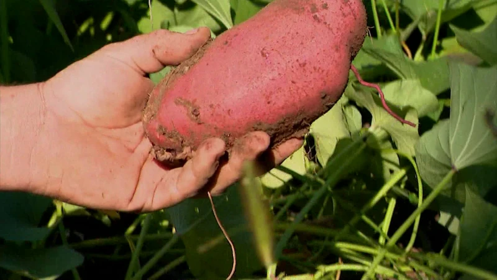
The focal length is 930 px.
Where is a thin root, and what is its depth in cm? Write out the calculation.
Location: (381, 96)
Opposite edges: (350, 64), (413, 127)
Apparent size = sqrt((413 - 350)^2 + (127 - 64)^2) = 89 px
Physical size ≈ 5.7 cm
Distance = focal length * physical size / apparent size = 930 * 5.7 / 89 = 59.6 cm
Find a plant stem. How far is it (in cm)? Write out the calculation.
Location: (329, 183)
Opposite edges: (274, 255), (365, 133)
Apparent size = sqrt((365 - 274)^2 + (255 - 133)^2) = 152 px
Physical size ≈ 10.3 cm
Distance = focal length * physical size / apparent size = 930 * 10.3 / 152 = 63.0 cm
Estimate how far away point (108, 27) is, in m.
0.828
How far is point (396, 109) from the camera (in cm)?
62.6
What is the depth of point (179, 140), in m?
0.545
